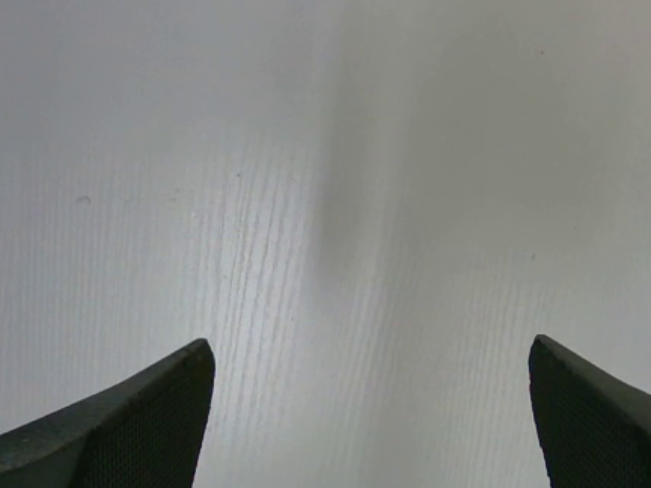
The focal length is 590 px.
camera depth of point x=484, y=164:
11.6in.
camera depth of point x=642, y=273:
11.7in.
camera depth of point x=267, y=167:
11.8in.
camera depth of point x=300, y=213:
11.9in.
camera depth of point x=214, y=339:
12.3in.
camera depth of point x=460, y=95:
11.5in.
